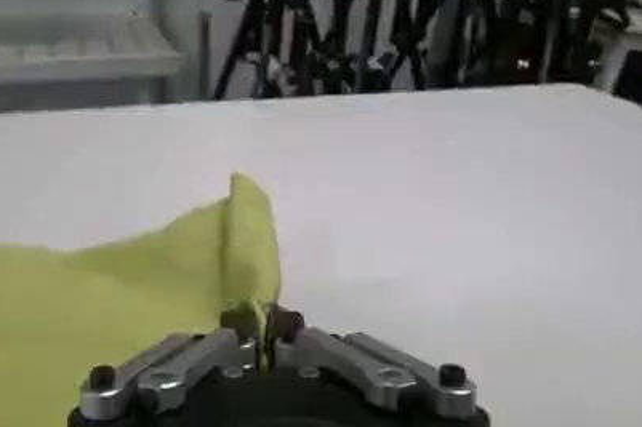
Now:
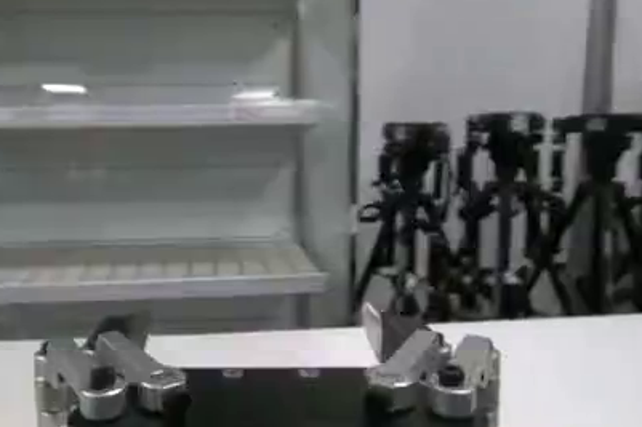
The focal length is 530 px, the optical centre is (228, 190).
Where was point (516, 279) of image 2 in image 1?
[378, 65]
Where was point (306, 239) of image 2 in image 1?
[164, 17]
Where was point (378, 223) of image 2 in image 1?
[244, 1]
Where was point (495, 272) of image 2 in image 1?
[359, 58]
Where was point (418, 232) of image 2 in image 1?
[284, 11]
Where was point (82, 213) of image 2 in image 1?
out of view
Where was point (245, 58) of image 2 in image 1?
out of view
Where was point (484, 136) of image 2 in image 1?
out of view
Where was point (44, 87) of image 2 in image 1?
out of view
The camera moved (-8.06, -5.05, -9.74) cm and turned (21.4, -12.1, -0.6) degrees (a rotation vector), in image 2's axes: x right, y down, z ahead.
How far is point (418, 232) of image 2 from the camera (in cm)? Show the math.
Match in image 1: (284, 11)
Lens distortion: small
Without the rotation = (284, 11) rotated by (-21.4, 12.1, 0.6) degrees = (397, 214)
Shift in x = 397 - 418 = -21 px
Pixels from centre = 397 - 228 = 169 px
Depth = (focal length * move right - pixels from centre * move ahead) / shift = (530 * (-8.06) - 169 * (-9.74)) / (-21) = (-4271.8 - (-1646.06)) / (-21) = -2625.74 / (-21) = 125.0 cm
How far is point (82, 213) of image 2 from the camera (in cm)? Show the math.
Match in image 1: out of view, so can't triangulate
Estimated depth: about 145.6 cm
